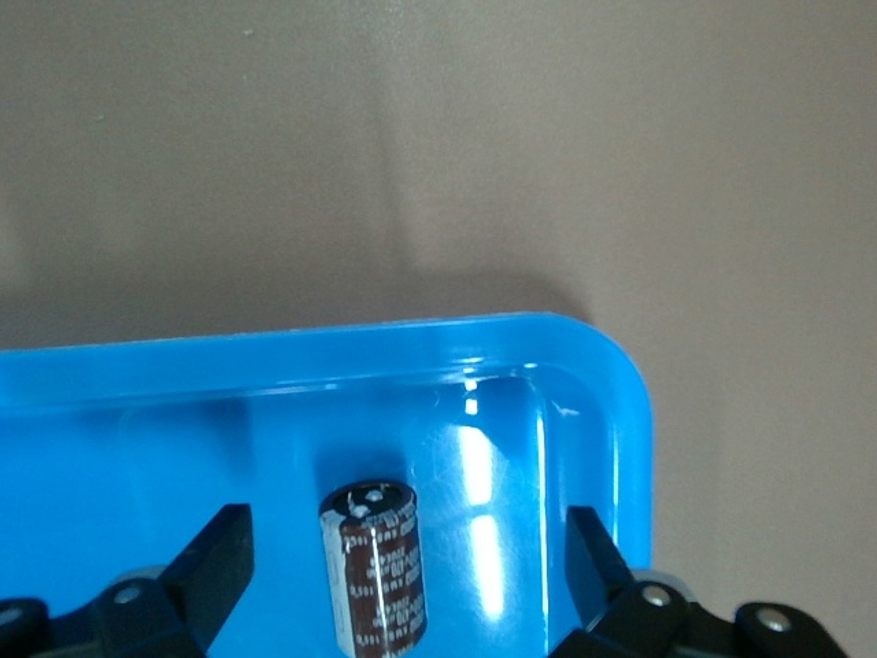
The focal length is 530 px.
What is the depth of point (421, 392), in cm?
17.5
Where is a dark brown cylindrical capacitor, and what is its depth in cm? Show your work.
Pixel: (373, 575)
Edge pixels: (327, 574), (422, 565)
Size in the image = √((422 - 327)² + (574 - 565)²) = 95 px
Real size ≈ 2.8 cm
Depth = focal length × real size / size in the image = 530 × 2.8 / 95 = 15.6 cm
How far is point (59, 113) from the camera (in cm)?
15.3
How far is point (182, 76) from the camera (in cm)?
15.4
